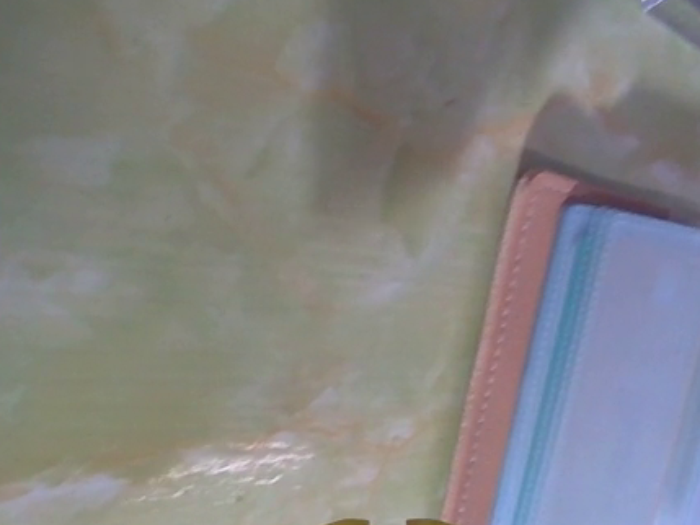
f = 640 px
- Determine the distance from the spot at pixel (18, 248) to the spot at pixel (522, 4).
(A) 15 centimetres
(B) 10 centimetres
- B
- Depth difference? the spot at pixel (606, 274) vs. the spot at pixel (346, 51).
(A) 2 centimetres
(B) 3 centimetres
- B
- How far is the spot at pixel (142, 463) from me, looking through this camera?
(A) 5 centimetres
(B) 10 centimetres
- B
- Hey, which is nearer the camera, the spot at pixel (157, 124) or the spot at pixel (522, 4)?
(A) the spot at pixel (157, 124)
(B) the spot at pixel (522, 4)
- A
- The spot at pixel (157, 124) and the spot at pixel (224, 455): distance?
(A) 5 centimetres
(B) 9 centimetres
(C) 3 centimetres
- A
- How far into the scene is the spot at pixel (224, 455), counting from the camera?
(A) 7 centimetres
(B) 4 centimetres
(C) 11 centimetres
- C
